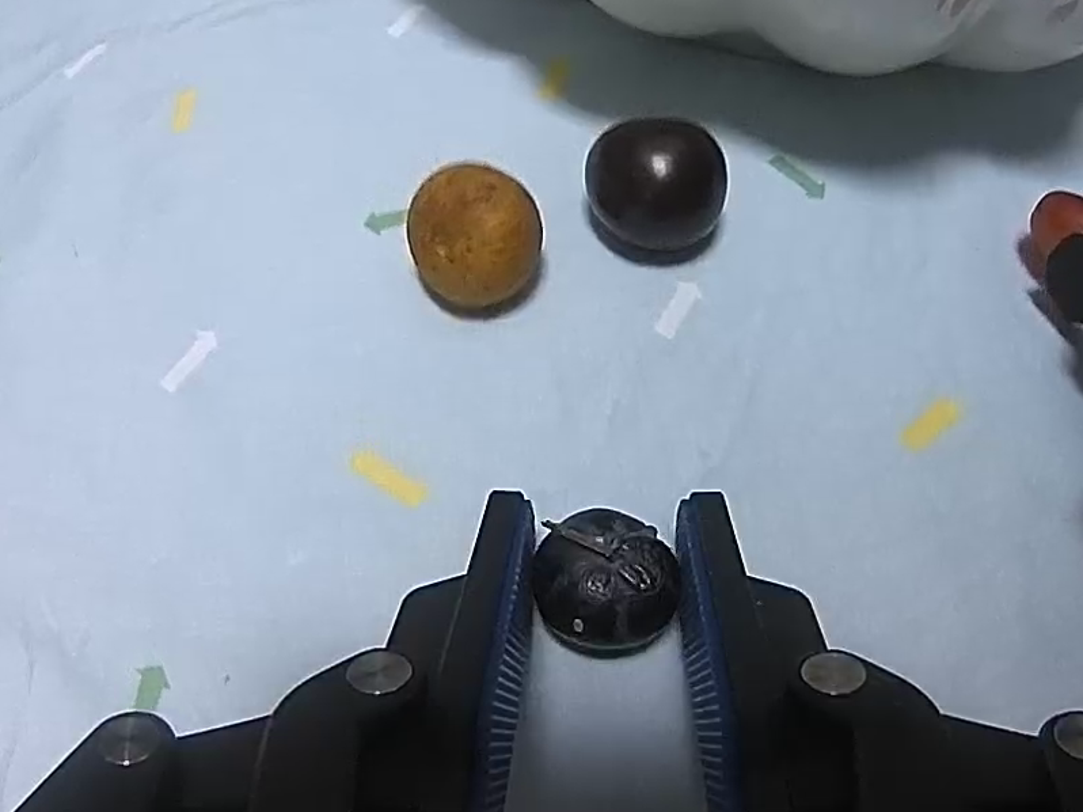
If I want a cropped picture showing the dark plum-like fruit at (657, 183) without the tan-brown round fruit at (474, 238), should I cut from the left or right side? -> left
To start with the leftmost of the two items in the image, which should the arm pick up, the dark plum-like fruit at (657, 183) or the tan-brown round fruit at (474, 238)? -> the tan-brown round fruit
